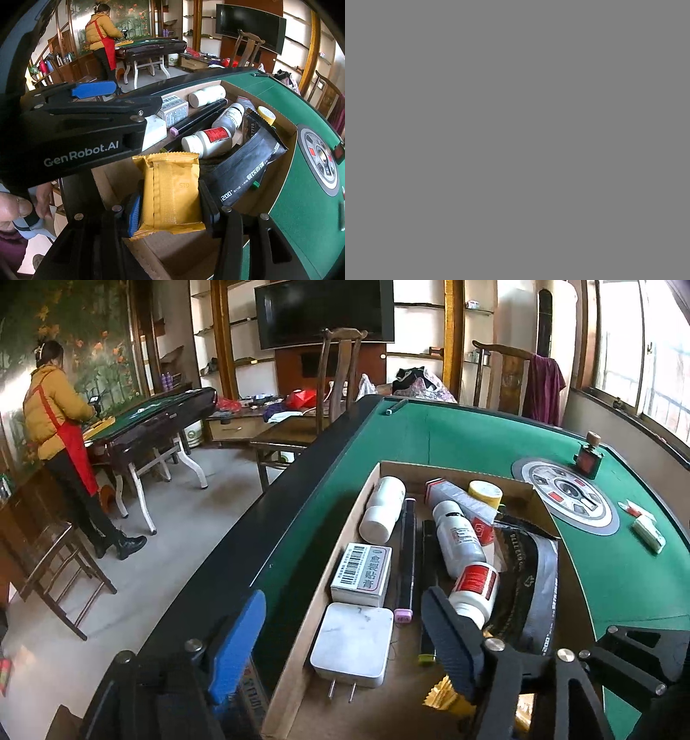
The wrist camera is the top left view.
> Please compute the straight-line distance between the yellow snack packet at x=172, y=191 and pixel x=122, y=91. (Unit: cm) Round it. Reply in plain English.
Straight-line distance, the yellow snack packet at x=172, y=191 to pixel x=122, y=91: 208 cm.
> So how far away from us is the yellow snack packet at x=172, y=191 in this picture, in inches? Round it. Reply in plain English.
Seen from the camera, the yellow snack packet at x=172, y=191 lies at a depth of 4 in.
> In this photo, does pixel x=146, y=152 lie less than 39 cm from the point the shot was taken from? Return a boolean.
True
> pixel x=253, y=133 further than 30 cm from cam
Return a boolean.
False
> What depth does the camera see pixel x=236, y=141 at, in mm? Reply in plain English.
The distance between the lens and pixel x=236, y=141 is 181 mm.
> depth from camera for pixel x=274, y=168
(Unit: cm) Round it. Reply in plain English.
In this image, the depth of pixel x=274, y=168 is roughly 15 cm.
